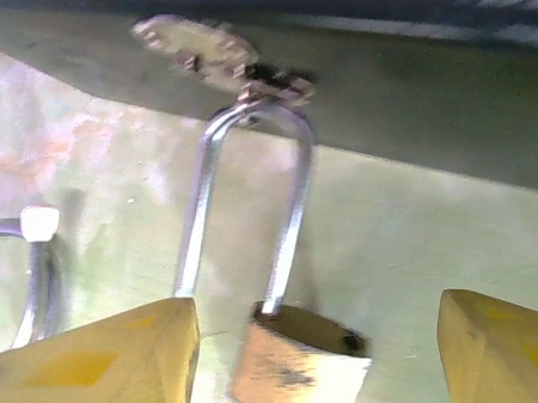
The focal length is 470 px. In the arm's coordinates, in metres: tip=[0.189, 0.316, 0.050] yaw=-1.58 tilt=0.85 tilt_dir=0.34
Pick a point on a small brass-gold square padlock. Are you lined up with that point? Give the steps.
Small brass-gold square padlock: at (300, 364)
Where the gripper would land if lowered vertically: (372, 311)
Offset right in the picture ≈ -0.013 m
Offset up in the picture ≈ -0.011 m
Picture right, in the arm's axes = (cos(yaw), sin(yaw)) = (cos(-1.58), sin(-1.58)) = (-0.009, -1.000)
Picture up, in the arm's axes = (-sin(yaw), cos(yaw)) = (1.000, -0.009)
Move = offset right × picture right + offset up × picture up = -0.013 × (-0.009, -1.000) + (-0.011) × (1.000, -0.009) = (-0.011, 0.013) m
New position = tip + move = (0.189, 0.316) + (-0.011, 0.013) = (0.178, 0.329) m
Distance to move = √((-0.011)² + 0.013²) = 0.017 m
Lined up (within 0.02 m)? 0.017 < 0.02, so yes
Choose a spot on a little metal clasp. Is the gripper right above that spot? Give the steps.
Little metal clasp: at (222, 56)
Where the gripper would land if lowered vertically: (372, 311)
Offset right in the picture ≈ -0.002 m
Offset up in the picture ≈ 0.041 m
Picture right, in the arm's axes = (cos(yaw), sin(yaw)) = (cos(-1.58), sin(-1.58)) = (-0.009, -1.000)
Picture up, in the arm's axes = (-sin(yaw), cos(yaw)) = (1.000, -0.009)
Move = offset right × picture right + offset up × picture up = -0.002 × (-0.009, -1.000) + 0.041 × (1.000, -0.009) = (0.041, 0.002) m
New position = tip + move = (0.189, 0.316) + (0.041, 0.002) = (0.230, 0.318) m
Distance to move = √(0.041² + 0.002²) = 0.041 m
Lined up (within 0.02 m)? 0.041 ≥ 0.02, so no
